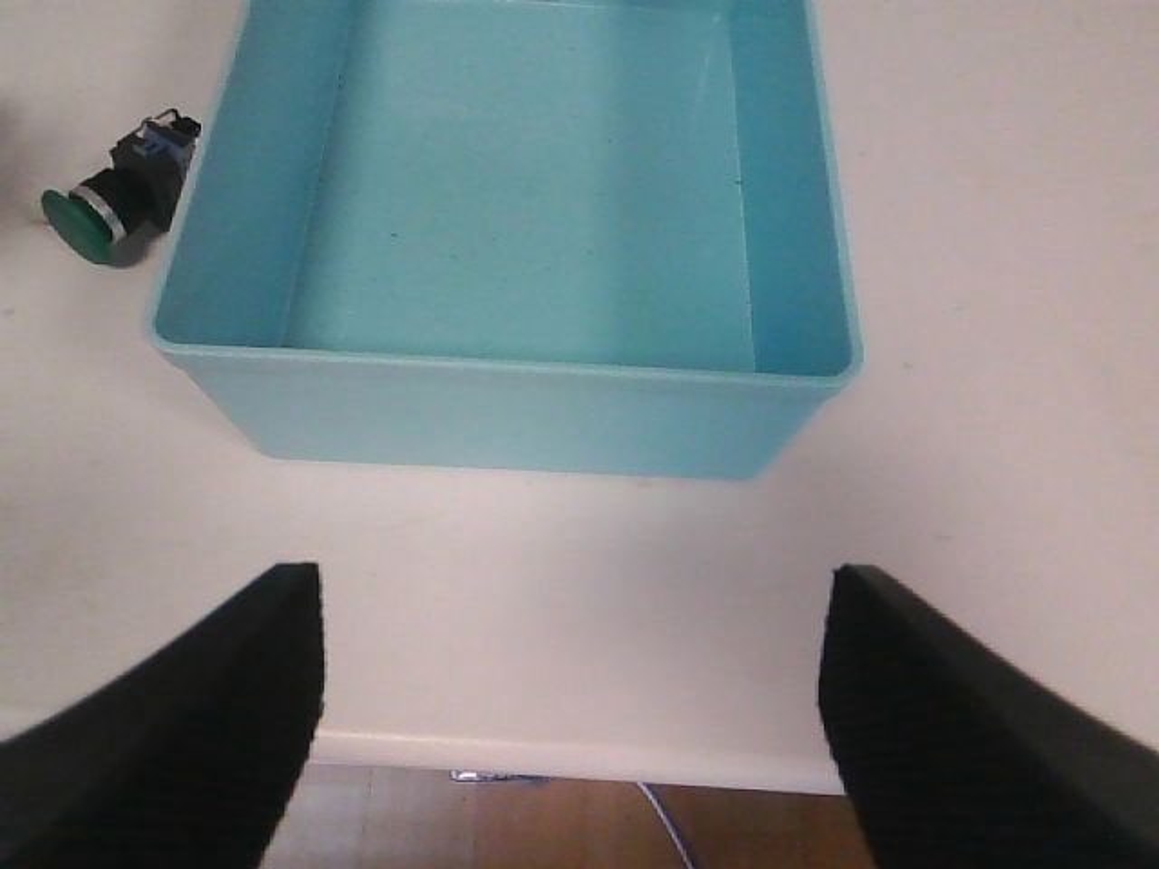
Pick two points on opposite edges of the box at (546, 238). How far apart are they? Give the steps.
Physical size ≈ 23.5 cm
Edges: (174, 238), (842, 238)
Size in the image = 842 - 174 = 668 px
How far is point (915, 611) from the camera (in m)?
0.101
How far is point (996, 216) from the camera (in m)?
0.469
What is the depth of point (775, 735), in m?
0.344
